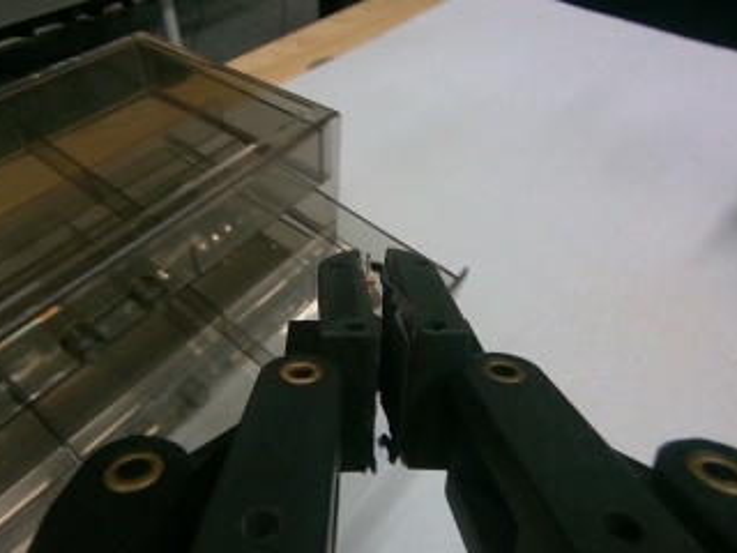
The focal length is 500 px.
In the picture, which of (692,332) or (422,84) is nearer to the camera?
(692,332)

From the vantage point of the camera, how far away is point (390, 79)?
433 millimetres

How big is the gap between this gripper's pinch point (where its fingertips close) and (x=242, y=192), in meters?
0.090

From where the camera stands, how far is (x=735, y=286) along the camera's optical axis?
30.1cm

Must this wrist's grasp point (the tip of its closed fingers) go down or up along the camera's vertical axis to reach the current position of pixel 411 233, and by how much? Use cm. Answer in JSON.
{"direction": "up", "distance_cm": 3.4}

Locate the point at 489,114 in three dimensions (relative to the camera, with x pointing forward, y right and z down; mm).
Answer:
(407, 95, -129)

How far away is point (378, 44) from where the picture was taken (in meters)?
0.475

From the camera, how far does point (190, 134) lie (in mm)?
246

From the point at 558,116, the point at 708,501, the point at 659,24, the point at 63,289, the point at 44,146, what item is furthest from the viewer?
the point at 659,24

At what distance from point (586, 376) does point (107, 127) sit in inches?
10.55

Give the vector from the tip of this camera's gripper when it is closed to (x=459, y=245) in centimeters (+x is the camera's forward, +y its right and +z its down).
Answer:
(19.5, 5.5, -2.6)

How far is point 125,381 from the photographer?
7.06 inches

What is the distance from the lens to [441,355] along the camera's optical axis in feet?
0.246

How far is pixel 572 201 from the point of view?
34.2cm

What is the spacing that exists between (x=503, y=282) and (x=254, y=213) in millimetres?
158

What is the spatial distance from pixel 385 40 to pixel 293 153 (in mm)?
341

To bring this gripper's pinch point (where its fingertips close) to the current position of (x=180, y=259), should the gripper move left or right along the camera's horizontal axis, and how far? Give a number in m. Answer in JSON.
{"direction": "left", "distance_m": 0.065}

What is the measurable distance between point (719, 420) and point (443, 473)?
0.134m

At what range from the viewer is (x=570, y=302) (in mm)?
285

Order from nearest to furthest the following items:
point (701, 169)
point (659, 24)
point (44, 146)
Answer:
point (44, 146), point (701, 169), point (659, 24)

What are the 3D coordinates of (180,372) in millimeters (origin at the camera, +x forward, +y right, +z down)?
(195, -76, 38)

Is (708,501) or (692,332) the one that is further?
(692,332)

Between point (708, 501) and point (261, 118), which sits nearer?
point (708, 501)

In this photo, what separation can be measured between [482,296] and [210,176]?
0.170 meters

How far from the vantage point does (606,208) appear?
339mm

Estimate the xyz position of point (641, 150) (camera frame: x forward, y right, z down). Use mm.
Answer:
(384, 199, -92)

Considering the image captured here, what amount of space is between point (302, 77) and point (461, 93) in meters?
0.136
